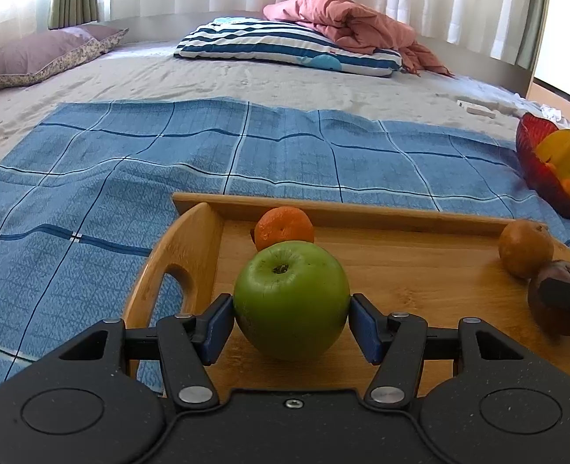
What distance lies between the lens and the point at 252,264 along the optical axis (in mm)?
140

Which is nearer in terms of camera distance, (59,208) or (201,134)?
(59,208)

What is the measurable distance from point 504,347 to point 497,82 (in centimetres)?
189.6

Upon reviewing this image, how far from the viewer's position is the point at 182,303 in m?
0.186

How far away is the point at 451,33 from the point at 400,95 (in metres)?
0.978

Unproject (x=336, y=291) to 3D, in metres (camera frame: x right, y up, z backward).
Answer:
(0.021, -0.024, -0.131)

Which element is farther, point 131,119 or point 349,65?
point 349,65

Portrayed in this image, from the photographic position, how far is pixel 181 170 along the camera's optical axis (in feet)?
0.951

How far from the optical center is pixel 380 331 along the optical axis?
0.327 feet

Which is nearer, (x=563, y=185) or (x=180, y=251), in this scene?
(x=180, y=251)

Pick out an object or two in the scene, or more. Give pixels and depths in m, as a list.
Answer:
- wooden tray (418, 260): 0.239 m
- green apple (291, 297): 0.126 m
- mauve pillow (45, 56): 0.740 m
- bed (216, 84): 0.628 m
- blue checked blanket (76, 190): 0.245 m
- small tangerine (284, 227): 0.209 m

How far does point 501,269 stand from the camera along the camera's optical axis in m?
0.237

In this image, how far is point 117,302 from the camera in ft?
0.615

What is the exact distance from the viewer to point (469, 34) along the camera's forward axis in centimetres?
122.8

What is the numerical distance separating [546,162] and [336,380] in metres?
0.459

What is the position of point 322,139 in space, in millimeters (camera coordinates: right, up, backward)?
(46, 116, -398)

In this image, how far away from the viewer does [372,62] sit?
0.846m

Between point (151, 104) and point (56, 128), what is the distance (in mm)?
146
